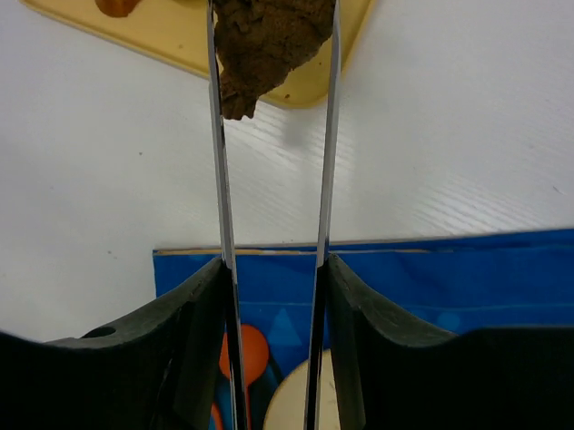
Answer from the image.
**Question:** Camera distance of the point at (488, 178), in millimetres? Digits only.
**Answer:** 250

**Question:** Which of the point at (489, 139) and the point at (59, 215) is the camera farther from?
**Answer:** point at (59, 215)

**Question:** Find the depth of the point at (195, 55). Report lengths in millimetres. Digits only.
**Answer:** 285

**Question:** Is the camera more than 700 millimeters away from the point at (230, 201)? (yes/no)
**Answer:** no

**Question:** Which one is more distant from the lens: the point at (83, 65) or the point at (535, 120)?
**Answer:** point at (83, 65)

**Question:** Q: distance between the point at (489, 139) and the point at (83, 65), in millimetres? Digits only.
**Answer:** 333

